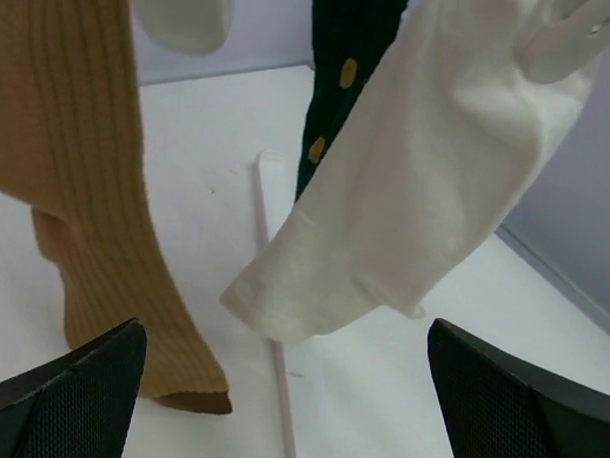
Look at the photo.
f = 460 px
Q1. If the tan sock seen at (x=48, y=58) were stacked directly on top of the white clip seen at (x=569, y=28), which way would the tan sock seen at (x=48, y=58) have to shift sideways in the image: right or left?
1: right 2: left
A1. 1

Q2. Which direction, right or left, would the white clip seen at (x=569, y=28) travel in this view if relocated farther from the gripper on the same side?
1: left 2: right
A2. 2

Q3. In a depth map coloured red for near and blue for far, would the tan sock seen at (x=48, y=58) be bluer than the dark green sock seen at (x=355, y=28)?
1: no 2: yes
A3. 1

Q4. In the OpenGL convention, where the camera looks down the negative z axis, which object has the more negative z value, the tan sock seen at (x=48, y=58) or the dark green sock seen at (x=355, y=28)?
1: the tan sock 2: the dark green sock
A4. 2

